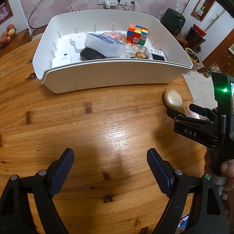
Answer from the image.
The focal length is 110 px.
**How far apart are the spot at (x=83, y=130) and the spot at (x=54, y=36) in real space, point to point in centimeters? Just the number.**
26.4

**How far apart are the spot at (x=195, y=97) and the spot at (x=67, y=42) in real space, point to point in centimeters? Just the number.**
143.6

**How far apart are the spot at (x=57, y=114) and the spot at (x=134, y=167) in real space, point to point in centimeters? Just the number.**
17.5

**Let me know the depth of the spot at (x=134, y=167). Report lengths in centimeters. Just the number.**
18.6

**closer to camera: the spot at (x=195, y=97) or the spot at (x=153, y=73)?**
spot at (x=153, y=73)

